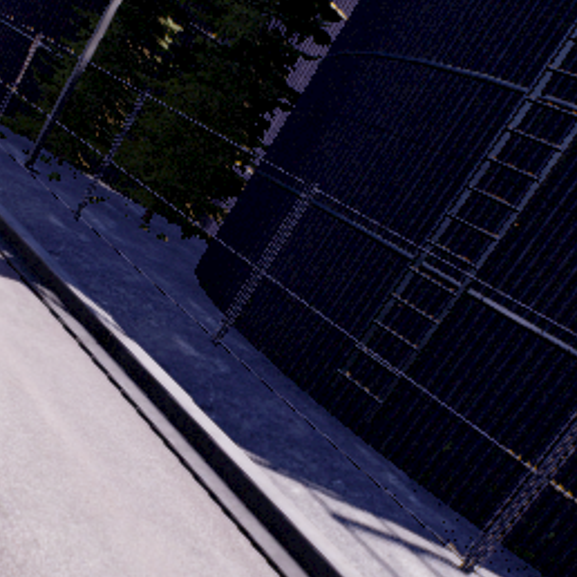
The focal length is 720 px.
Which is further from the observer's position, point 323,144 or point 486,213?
point 323,144

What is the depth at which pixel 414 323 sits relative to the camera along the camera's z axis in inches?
485

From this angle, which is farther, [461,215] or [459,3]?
[459,3]

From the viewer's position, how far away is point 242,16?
20385mm

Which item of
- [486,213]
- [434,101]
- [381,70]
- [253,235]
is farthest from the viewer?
[253,235]

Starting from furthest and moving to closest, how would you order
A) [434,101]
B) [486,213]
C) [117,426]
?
[434,101], [486,213], [117,426]

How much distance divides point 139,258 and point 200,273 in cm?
234

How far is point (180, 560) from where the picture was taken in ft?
17.9

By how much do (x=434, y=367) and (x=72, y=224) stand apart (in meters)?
7.71

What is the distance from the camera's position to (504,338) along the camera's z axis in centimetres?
1172

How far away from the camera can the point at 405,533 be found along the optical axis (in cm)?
919

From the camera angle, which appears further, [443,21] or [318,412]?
[443,21]

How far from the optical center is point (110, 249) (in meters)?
14.5

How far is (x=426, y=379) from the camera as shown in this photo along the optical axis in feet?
39.6

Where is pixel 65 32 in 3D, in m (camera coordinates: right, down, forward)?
(-7.65, -8.67, 23.61)

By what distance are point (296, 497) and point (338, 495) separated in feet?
2.69

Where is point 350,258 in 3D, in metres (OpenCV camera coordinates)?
(0.98, -0.52, 13.35)

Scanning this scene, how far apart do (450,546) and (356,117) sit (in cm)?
847

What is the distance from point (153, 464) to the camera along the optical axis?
22.1 ft

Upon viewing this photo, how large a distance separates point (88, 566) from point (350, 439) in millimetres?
7560

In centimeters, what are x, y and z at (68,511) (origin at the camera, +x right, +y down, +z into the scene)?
(-166, 167, 508)

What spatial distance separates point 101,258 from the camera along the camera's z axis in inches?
527

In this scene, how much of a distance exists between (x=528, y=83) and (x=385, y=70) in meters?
3.05
